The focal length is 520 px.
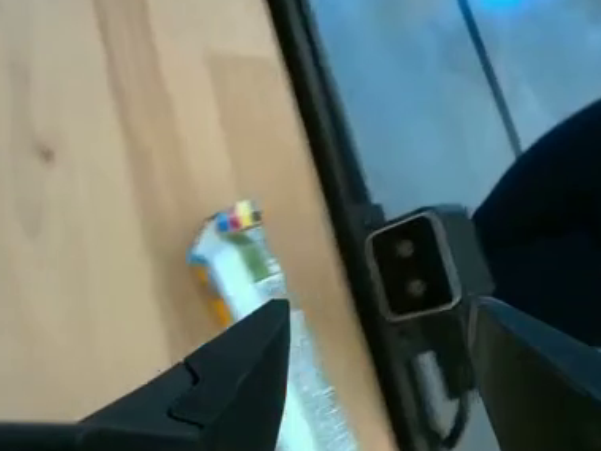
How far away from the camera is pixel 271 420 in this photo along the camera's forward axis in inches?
3.52

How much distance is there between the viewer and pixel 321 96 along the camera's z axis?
0.927 ft

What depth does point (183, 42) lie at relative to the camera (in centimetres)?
24.8

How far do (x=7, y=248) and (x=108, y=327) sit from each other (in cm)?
4.4

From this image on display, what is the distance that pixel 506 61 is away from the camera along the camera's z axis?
6.827ft

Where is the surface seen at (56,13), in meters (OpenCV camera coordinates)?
(-0.102, -0.088, 0.217)

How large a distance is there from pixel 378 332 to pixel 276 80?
0.467 feet

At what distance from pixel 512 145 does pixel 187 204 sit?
6.332ft

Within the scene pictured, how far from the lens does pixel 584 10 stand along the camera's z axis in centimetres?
276.1

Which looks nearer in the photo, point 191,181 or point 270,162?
point 191,181

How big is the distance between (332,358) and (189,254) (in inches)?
3.35

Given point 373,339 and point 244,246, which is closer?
point 244,246

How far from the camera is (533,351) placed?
7.6 cm

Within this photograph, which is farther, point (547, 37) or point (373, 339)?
point (547, 37)

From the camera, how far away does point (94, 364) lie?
0.18 meters

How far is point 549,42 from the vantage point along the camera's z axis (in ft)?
7.81

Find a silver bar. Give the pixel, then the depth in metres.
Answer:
[306, 393], 0.209 metres

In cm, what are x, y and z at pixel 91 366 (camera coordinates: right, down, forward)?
(-7.4, 5.0, 18.3)
